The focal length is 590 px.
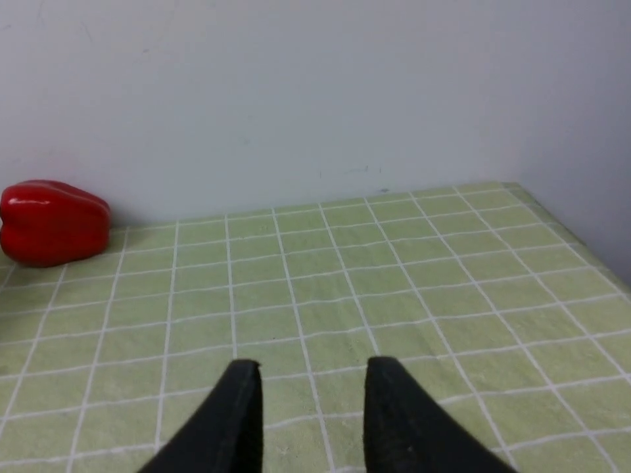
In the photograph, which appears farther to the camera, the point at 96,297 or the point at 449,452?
the point at 96,297

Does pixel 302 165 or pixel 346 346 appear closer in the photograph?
pixel 346 346

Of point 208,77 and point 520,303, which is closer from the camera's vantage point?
point 520,303

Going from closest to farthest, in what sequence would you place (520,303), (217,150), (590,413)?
(590,413) < (520,303) < (217,150)

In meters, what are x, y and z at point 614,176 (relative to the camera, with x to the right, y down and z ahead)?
(0.324, -0.065, 0.667)

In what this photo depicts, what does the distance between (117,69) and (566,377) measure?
0.429 meters

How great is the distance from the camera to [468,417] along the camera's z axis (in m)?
0.350

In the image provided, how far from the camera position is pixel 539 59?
1.918 feet

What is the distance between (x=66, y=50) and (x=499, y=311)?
412 mm

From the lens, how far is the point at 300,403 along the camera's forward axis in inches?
14.37

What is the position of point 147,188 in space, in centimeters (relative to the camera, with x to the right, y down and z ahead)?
(-16.4, -4.7, 57.7)

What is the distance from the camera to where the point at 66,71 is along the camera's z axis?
1.684ft

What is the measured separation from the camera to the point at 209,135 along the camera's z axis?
564 mm

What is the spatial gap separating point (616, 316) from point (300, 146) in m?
0.311

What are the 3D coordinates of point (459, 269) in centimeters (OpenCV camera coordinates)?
(11.7, 2.7, 49.1)

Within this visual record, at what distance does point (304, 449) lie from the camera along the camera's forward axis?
0.334 meters

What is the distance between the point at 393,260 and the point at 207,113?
219 mm

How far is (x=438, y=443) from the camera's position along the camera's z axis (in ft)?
0.275

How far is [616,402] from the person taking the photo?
356mm

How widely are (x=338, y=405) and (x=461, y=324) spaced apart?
117mm

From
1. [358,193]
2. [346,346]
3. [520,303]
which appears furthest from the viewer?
[358,193]

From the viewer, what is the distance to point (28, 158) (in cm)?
54.3

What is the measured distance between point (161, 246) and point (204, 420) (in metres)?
0.478
